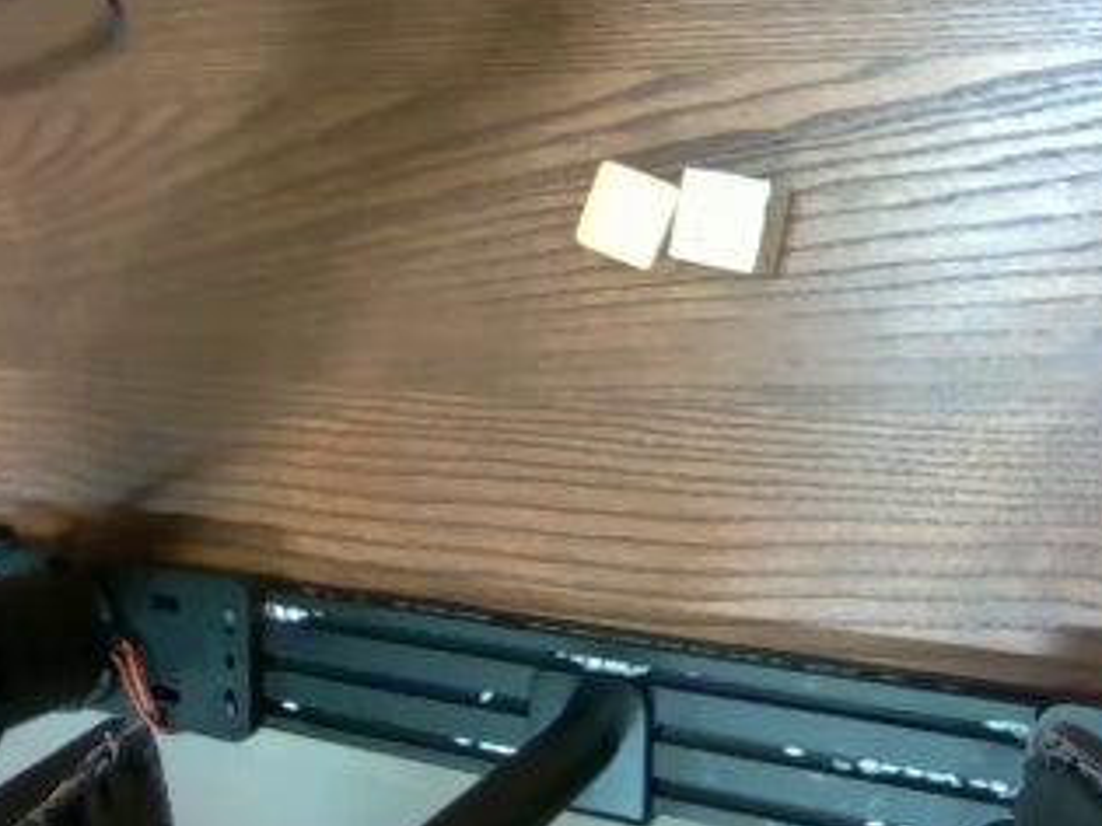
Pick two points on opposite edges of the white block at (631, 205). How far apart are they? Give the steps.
True span ≈ 3.0 cm
Endpoints: (612, 258), (642, 176)
Apparent span = √((642 − 612)² + (258 − 176)²) = 87 px
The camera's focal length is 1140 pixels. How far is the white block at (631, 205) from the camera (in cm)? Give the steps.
Depth = focal length × true span / apparent span = 1140 × 3.0 / 87 = 39.3 cm
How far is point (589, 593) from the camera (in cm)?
43.4
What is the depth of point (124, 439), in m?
0.528
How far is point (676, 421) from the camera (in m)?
0.416
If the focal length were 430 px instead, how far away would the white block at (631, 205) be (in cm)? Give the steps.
Depth = focal length × true span / apparent span = 430 × 3.0 / 87 = 14.8 cm
